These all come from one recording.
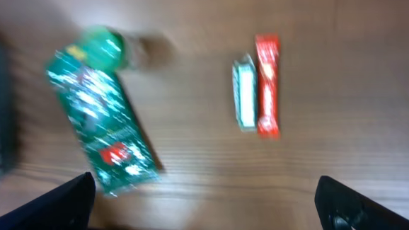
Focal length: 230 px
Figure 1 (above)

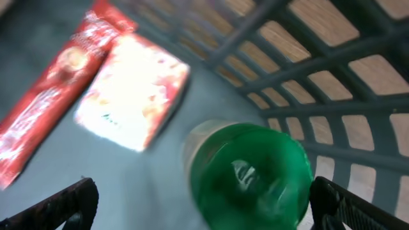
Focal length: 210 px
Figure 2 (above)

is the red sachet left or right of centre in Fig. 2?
Left
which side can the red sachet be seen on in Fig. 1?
Right
